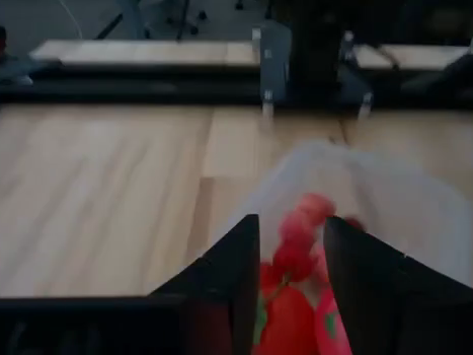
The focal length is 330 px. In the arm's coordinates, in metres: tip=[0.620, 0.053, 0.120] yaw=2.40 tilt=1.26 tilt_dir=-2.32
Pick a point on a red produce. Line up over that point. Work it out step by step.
Red produce: at (297, 241)
Spot straight below the gripper: (281, 346)
Offset right in the image ≈ 0.012 m
Offset up in the image ≈ 0.065 m
Image right, in the arm's axes = (cos(yaw), sin(yaw)) = (cos(2.40), sin(2.40)) = (-0.737, 0.675)
Image up, in the arm's axes = (-sin(yaw), cos(yaw)) = (-0.675, -0.737)
Move = offset right × image right + offset up × image up = 0.012 × (-0.737, 0.675) + 0.065 × (-0.675, -0.737) = (-0.053, -0.040) m
Goal = tip + move = (0.620, 0.053) + (-0.053, -0.040) = (0.567, 0.013) m
Length of the move = √((-0.053)² + (-0.040)²) = 0.066 m
Lined up before the move (within 0.02 m)? 0.066 ≥ 0.02, so no
